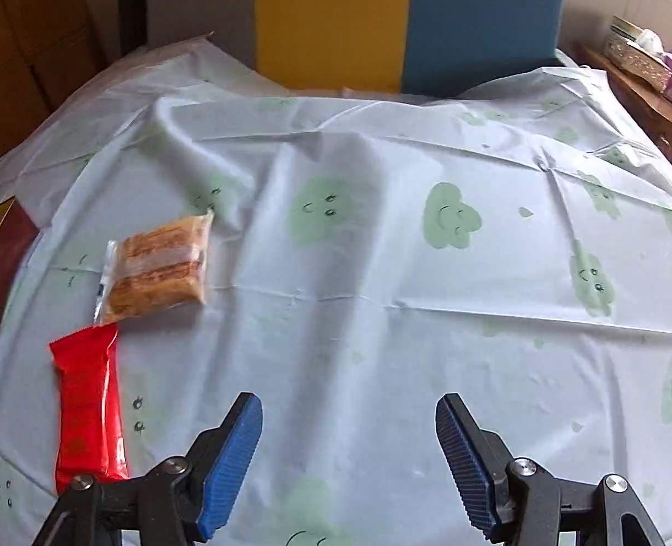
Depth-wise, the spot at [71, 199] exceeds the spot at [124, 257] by 75 mm.
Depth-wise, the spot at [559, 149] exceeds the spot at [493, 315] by 104 mm.
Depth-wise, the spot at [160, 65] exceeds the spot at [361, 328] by 317 mm.
